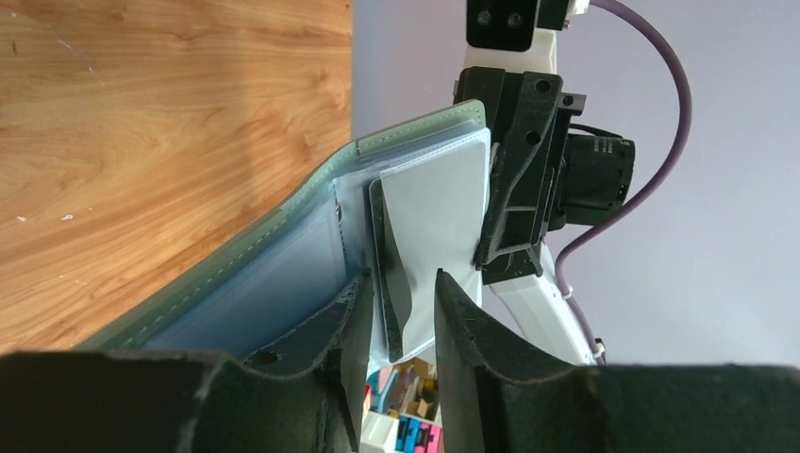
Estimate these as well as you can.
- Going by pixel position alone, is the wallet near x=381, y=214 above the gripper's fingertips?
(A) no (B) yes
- B
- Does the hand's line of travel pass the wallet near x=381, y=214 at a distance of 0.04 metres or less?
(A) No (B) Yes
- B
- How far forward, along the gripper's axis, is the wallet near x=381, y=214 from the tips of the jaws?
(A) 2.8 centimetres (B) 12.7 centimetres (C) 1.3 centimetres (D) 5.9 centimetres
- C
